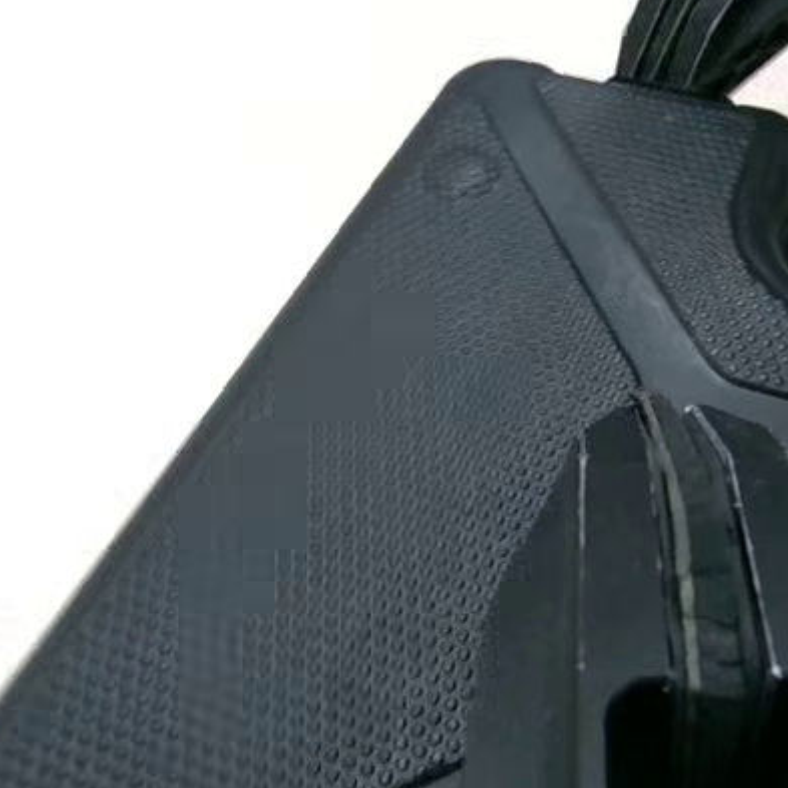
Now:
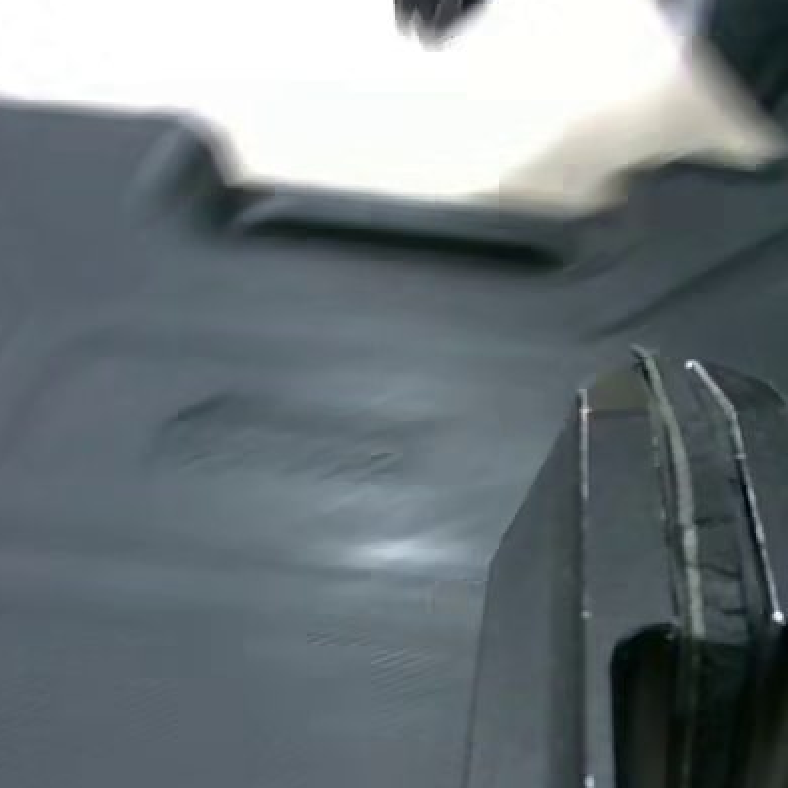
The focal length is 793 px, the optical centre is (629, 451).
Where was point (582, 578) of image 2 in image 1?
on the gripper
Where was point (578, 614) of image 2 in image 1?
on the gripper
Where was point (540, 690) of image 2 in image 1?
on the gripper
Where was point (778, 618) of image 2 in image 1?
on the gripper
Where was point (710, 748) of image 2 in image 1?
on the gripper
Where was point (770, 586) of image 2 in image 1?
on the gripper
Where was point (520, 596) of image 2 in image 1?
on the gripper
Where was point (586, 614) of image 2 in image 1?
on the gripper
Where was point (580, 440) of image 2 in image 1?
on the gripper
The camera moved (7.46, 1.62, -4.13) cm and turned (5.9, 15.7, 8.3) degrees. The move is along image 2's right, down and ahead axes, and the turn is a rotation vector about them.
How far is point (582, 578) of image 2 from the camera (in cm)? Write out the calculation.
Same point in image 1: it moves with the camera, so can't triangulate
Depth ≈ 6.1 cm
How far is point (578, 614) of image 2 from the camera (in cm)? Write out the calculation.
Same point in image 1: it moves with the camera, so can't triangulate
Depth ≈ 5.9 cm
